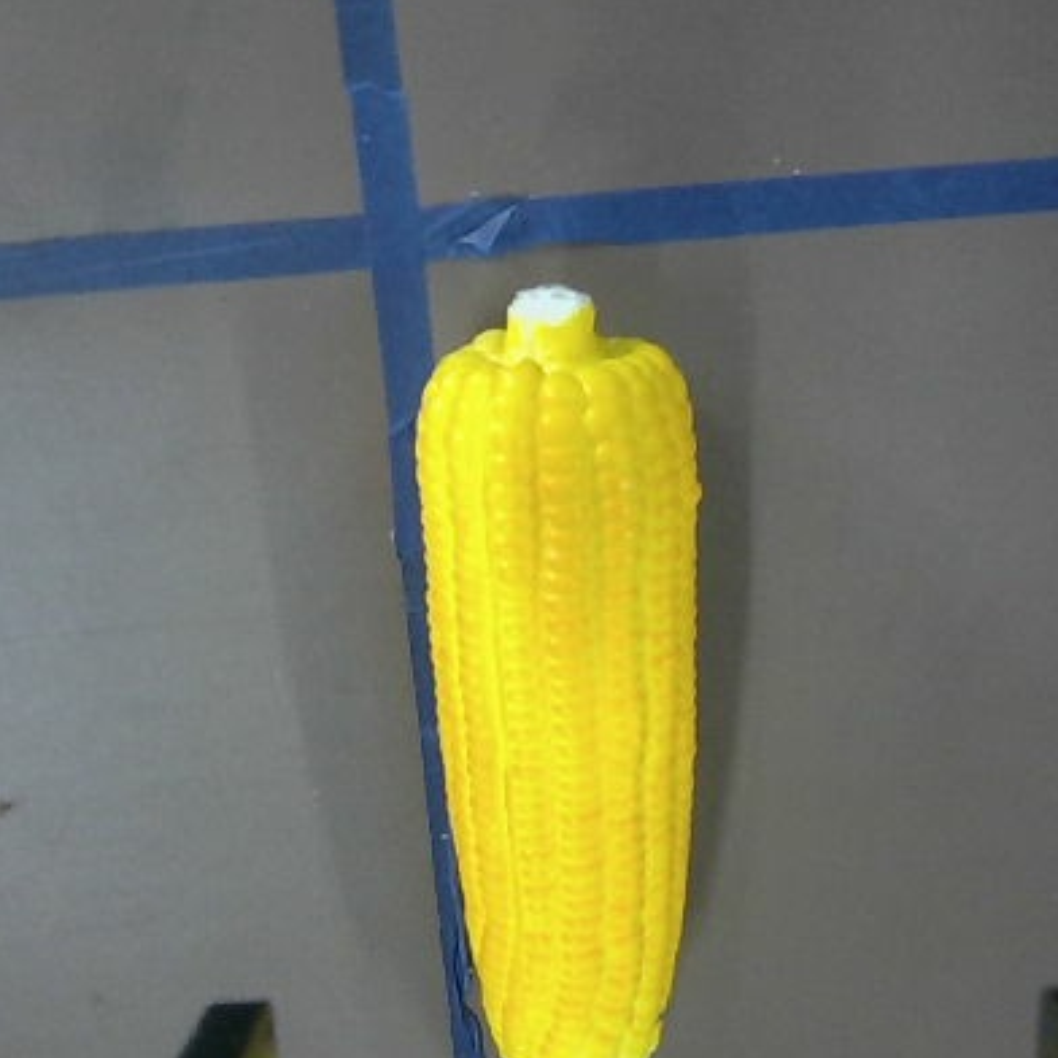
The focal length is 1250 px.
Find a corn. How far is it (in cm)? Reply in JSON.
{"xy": [557, 735], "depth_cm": 21.7}
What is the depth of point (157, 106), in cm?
22.1
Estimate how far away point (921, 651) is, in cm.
27.2
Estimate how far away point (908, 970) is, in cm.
30.0
